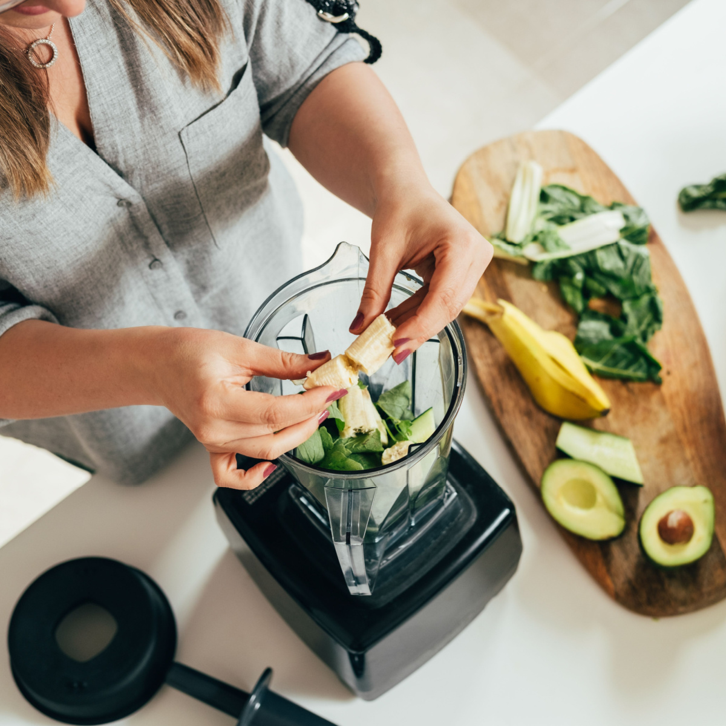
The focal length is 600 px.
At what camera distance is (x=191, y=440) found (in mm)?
1034

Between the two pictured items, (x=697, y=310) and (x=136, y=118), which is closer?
(x=136, y=118)

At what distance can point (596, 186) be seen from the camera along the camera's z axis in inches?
48.6

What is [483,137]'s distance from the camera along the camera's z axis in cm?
246

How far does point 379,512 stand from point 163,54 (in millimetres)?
588

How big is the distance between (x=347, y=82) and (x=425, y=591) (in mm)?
676

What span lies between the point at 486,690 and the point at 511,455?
0.35m

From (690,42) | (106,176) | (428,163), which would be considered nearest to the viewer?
(106,176)

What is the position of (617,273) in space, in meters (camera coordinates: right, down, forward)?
(0.47, -0.17, 1.12)

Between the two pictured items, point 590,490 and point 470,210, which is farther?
point 470,210

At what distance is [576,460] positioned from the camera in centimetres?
94

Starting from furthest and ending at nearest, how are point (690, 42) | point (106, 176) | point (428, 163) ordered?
point (428, 163) → point (690, 42) → point (106, 176)

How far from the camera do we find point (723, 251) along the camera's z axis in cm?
117

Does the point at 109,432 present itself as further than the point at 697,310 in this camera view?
No

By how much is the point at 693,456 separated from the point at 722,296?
34 centimetres

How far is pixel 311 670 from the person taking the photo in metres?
0.84

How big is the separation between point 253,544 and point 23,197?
1.59 ft

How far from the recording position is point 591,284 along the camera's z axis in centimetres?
114

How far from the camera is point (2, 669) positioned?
844 mm

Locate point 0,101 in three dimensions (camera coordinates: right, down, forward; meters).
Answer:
(-0.37, -0.27, 0.62)

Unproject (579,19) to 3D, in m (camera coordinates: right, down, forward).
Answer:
(0.96, -1.52, 2.66)

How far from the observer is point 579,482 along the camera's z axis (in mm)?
945

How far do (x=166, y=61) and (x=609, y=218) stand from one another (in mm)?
840
